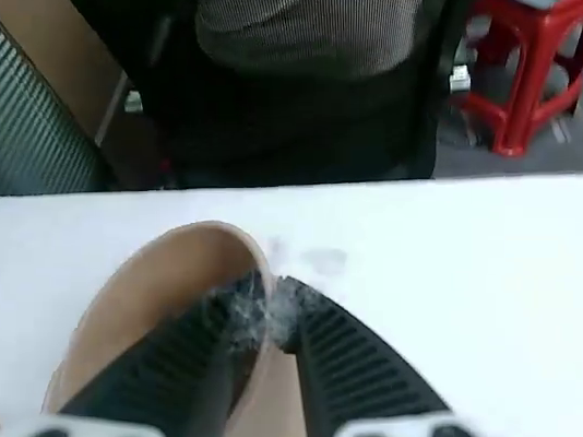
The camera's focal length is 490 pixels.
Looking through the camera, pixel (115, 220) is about forty-seven centimetres away.
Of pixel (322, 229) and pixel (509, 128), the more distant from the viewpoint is pixel (509, 128).
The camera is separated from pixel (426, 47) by sixty-two centimetres.
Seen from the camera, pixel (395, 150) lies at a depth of seventy-five centimetres.
